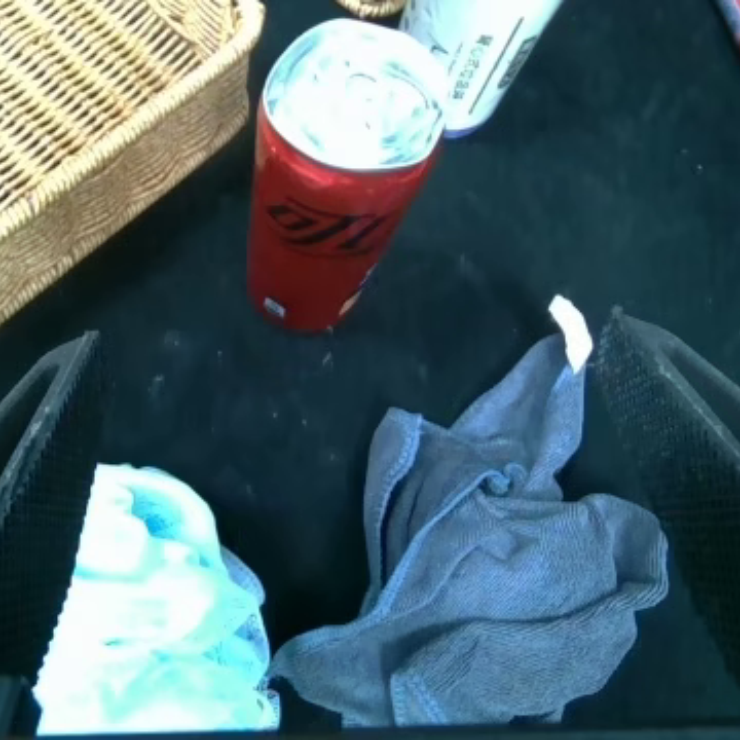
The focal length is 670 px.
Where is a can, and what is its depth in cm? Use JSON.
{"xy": [350, 114], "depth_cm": 19.0}
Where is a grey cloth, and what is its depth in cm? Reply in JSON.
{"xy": [488, 636], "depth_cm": 26.4}
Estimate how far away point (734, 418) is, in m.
0.09
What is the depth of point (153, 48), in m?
0.35
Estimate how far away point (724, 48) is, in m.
0.40
